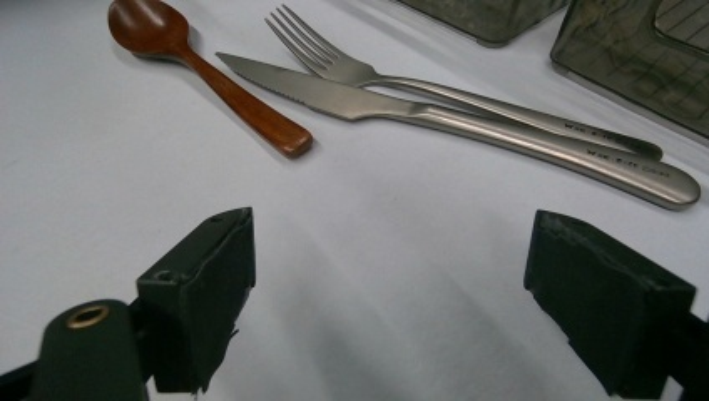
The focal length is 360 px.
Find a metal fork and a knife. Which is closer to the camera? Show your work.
Metal fork: pixel (328, 62), depth: about 20.1 cm
Knife: pixel (641, 176), depth: about 13.6 cm
Depths: 13.6 < 20.1
Closer: knife
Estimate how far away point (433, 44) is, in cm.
20.6
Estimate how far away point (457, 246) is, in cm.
13.0
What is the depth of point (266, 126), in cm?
16.8
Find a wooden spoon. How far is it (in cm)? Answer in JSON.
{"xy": [149, 27], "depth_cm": 21.4}
